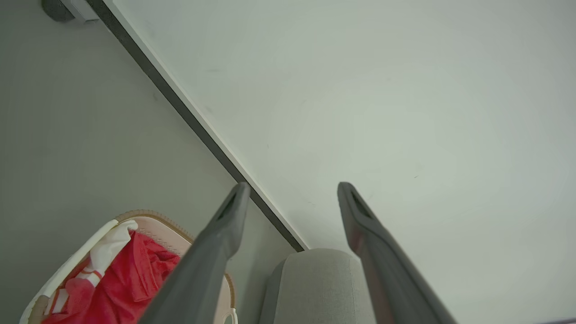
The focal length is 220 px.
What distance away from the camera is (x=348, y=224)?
0.088 metres

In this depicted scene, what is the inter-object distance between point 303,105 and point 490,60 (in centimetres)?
49.2

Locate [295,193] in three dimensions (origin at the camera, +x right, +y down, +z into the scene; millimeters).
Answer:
(27, 85, 857)

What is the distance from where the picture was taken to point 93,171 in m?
0.448

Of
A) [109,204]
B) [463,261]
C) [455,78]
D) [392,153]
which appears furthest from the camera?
[463,261]

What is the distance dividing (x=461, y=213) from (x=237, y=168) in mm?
853

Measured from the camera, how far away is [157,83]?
2.188ft

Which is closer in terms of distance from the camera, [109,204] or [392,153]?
[109,204]

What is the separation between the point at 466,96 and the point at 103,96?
0.948m

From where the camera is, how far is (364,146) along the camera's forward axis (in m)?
0.708

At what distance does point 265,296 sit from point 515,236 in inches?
39.47

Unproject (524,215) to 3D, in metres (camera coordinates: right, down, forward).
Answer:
(0.881, 0.166, 0.776)

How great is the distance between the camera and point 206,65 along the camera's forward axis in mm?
628

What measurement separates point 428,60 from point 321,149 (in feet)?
1.233

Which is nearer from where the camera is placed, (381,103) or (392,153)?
(381,103)

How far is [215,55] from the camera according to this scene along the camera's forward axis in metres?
0.608

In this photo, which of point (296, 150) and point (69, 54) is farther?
point (296, 150)

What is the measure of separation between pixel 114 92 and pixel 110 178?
240 mm

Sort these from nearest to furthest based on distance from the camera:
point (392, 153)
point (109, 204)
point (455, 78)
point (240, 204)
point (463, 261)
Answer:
point (240, 204)
point (109, 204)
point (455, 78)
point (392, 153)
point (463, 261)

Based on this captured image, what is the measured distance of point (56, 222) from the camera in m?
0.365

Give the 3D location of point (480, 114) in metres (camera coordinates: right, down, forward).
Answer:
(0.549, -0.163, 0.609)

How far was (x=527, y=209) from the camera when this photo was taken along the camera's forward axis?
0.759m

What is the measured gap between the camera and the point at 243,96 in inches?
26.24
